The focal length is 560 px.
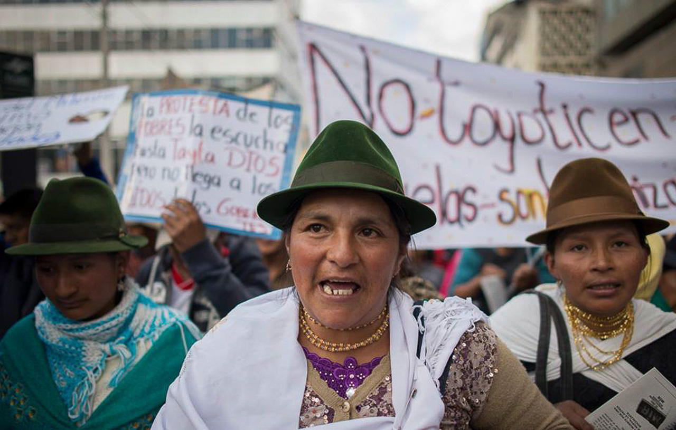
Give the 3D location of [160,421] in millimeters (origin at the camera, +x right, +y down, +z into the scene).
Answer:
(-556, 648, 1757)

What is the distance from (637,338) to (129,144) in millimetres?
2956

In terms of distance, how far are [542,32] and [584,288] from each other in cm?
4318

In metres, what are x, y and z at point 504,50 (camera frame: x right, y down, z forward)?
(18.74, -18.53, 63.16)

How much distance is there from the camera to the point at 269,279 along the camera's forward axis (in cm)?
338

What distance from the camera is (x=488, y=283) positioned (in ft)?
14.2

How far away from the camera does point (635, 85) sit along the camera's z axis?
140 inches

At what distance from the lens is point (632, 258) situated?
7.48 ft

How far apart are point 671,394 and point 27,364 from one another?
2535mm

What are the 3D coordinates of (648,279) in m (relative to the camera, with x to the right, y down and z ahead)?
(1.61, 0.33, 2.90)

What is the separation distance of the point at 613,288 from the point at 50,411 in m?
2.31

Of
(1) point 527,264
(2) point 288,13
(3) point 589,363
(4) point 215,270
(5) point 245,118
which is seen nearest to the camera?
(3) point 589,363

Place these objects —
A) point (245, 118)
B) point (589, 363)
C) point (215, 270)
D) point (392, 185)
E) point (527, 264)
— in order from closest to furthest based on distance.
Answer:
point (392, 185) < point (589, 363) < point (215, 270) < point (245, 118) < point (527, 264)

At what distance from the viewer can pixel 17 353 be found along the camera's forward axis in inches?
92.5

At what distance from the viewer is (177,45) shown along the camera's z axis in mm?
34719

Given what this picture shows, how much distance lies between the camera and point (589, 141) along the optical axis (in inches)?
143

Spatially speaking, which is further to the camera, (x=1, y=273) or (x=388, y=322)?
(x=1, y=273)

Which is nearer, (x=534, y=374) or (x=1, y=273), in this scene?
(x=534, y=374)

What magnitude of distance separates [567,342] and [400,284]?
81 centimetres

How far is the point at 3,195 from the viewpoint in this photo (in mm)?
4215

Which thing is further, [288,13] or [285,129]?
[288,13]

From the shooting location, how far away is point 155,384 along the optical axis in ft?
7.54

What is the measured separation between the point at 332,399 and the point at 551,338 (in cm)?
114
